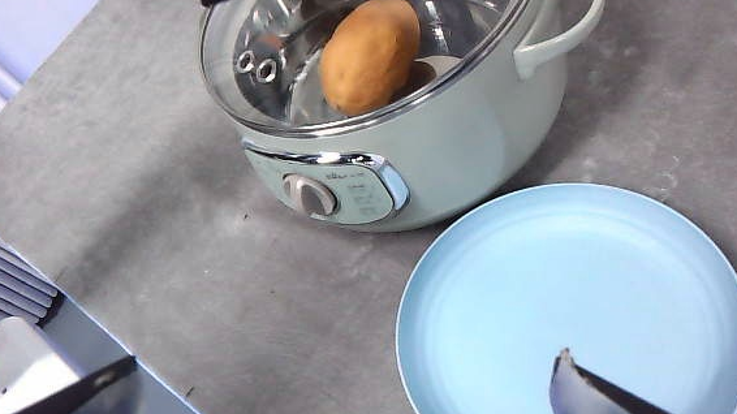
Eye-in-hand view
The side of the gripper that the potato is on is the right.
The side of the gripper that the bare blue plate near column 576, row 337 is on is the right.
Projected onto the approach axis, the distance from the fingertips to the bare blue plate comes to 208 mm.
The along-axis distance from the fingertips to the potato works out to 326 mm.
